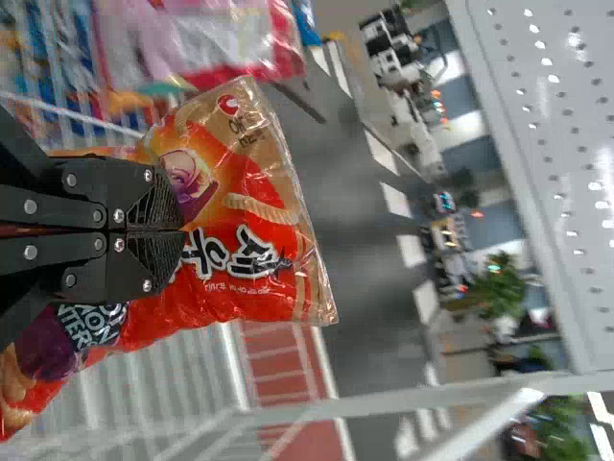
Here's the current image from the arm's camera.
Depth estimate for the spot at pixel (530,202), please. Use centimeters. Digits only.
31.5
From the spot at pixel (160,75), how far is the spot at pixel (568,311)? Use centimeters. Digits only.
43.2
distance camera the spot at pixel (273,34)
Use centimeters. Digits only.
40.2
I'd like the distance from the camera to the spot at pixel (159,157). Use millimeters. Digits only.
164
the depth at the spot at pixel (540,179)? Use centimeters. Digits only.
31.4
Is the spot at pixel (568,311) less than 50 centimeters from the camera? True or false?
True.
